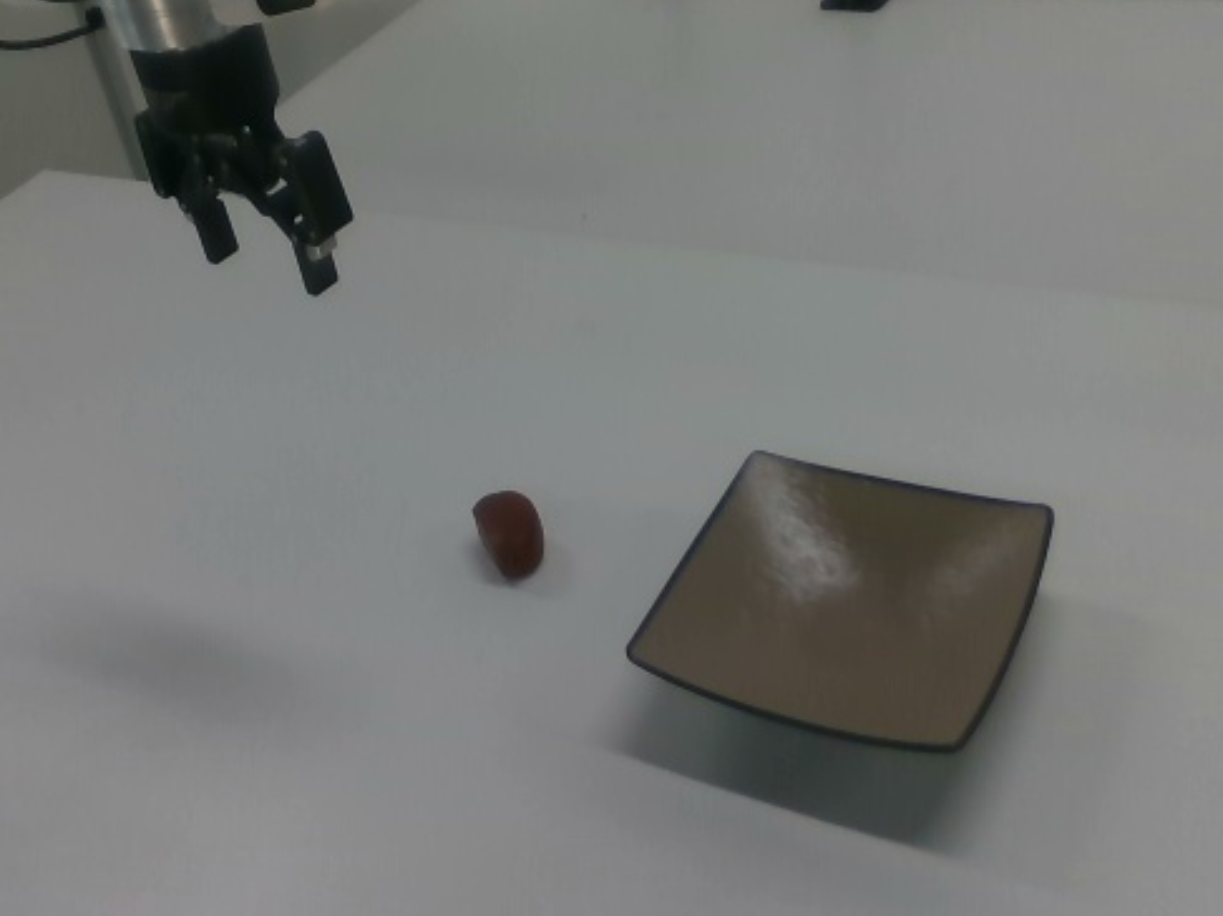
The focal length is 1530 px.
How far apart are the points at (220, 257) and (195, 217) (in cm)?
3.4
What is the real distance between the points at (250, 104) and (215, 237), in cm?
13.4
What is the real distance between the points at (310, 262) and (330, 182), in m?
0.057
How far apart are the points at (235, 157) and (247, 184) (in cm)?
1.8
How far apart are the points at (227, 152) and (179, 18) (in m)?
0.098
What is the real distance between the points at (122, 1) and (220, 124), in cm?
8.5
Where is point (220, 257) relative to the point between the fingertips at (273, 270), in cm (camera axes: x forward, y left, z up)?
2.2, 3.7, 0.9
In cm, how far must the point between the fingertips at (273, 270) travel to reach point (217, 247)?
4.5
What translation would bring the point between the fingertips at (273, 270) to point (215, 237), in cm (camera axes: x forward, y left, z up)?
1.5, 3.9, 2.1
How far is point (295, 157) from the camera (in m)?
0.849
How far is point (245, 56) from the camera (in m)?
0.845
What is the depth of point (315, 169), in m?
0.862
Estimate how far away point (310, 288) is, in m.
0.909
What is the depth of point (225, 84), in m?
0.842
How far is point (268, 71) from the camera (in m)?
0.865
